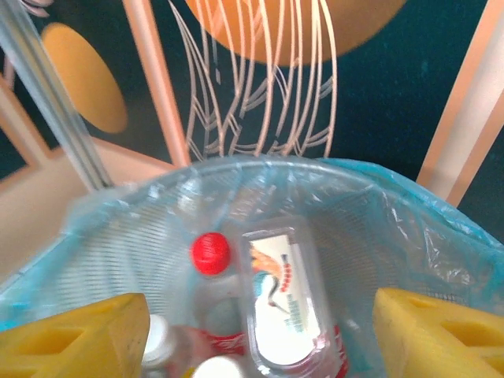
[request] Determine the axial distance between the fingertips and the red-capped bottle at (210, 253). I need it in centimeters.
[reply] Approximately 11.6 centimeters
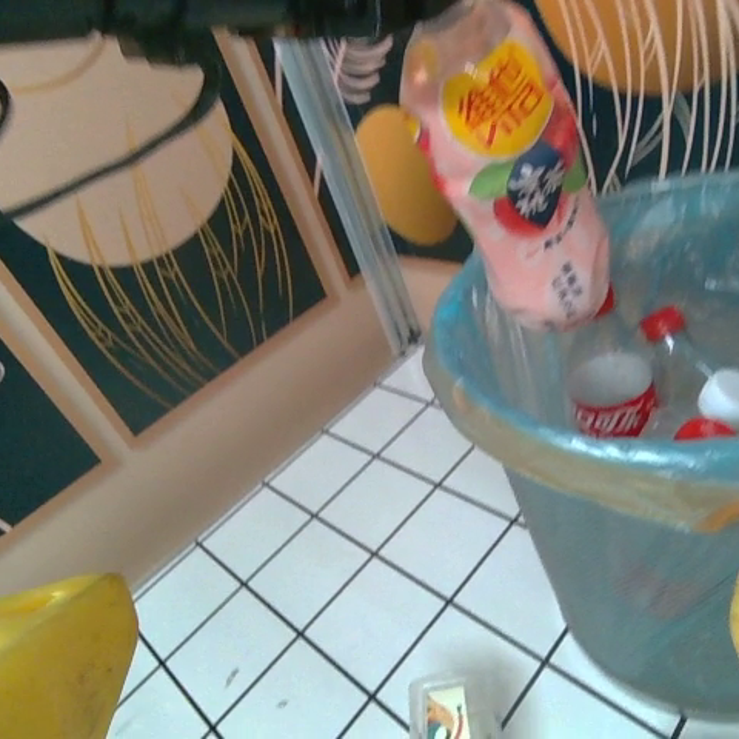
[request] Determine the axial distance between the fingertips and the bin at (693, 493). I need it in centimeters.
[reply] Approximately 11.8 centimeters
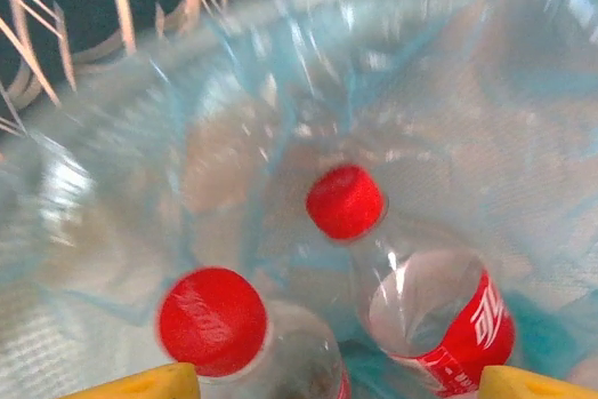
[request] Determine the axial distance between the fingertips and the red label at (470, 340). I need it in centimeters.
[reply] Approximately 9.5 centimeters
